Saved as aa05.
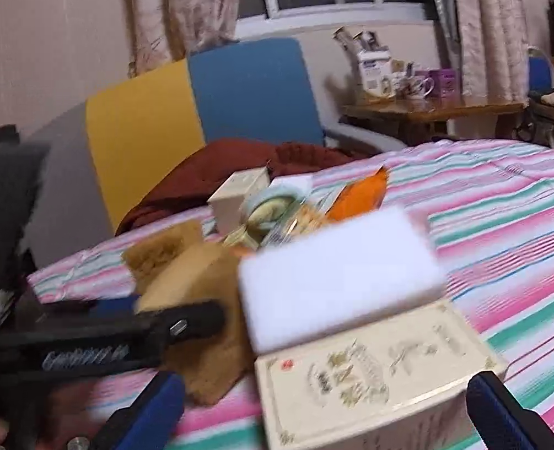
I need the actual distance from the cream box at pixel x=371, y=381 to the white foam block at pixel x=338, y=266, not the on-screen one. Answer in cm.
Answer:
Approximately 6.2 cm
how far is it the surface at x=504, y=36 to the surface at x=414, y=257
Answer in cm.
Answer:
Approximately 161.3 cm
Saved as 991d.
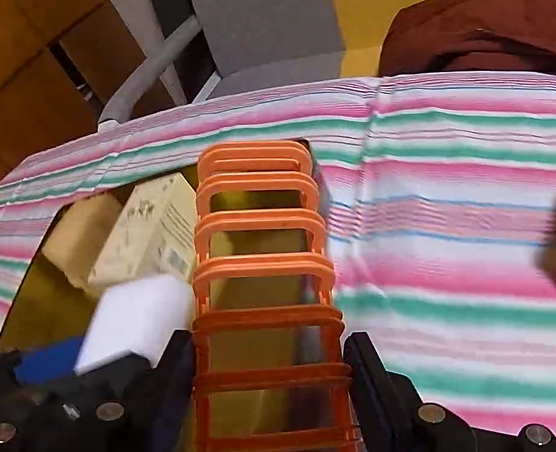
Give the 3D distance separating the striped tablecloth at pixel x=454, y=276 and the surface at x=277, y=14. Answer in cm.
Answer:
Approximately 82.6 cm
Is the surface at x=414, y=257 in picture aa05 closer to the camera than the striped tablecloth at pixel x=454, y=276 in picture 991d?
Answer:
Yes
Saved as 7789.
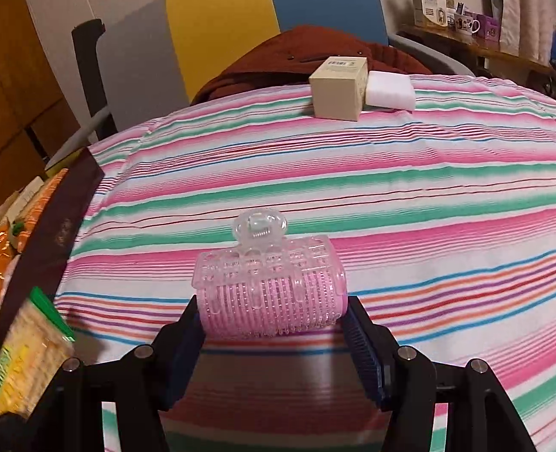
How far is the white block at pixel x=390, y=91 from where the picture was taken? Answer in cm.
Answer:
Approximately 24.9 cm
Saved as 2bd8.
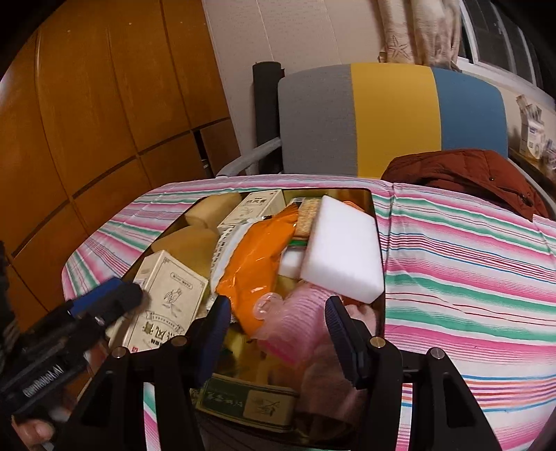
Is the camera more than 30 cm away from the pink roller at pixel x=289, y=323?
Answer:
No
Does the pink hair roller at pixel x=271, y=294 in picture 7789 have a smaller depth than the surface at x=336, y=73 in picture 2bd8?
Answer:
Yes
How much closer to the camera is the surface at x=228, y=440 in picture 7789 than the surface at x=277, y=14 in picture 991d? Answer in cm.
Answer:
72.8 cm
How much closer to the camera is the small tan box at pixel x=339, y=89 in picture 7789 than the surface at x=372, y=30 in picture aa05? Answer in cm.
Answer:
89.9 cm
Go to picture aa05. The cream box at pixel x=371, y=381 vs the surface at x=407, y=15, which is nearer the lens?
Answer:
The cream box at pixel x=371, y=381
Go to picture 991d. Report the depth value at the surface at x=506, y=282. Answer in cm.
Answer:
Approximately 19.1 cm
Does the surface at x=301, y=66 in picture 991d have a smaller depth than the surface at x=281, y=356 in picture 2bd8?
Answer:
No
